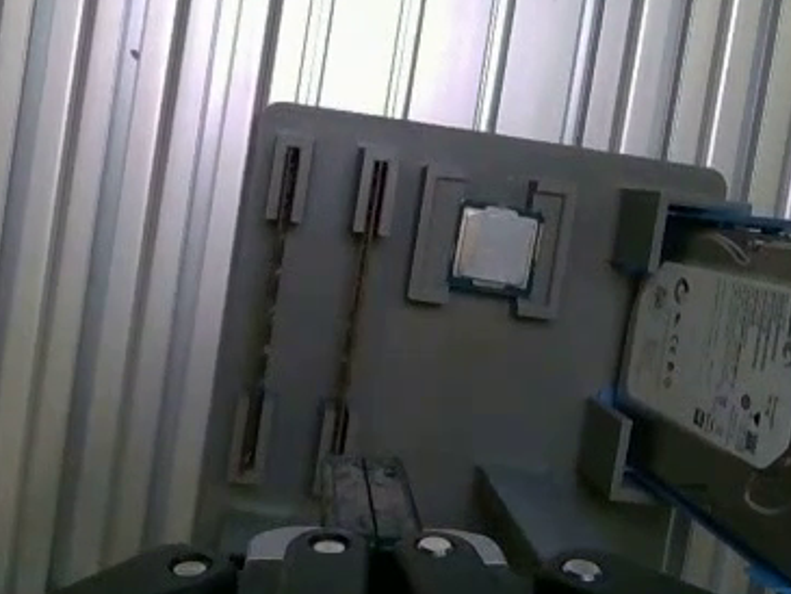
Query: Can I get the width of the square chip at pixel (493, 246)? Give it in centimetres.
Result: 3.4
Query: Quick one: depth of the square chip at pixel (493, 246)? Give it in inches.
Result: 14.2
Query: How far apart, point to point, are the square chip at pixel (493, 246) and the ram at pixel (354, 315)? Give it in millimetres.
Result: 65
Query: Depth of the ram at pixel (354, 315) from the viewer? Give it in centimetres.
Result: 36.7
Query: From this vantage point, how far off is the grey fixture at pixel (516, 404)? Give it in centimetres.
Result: 37.5
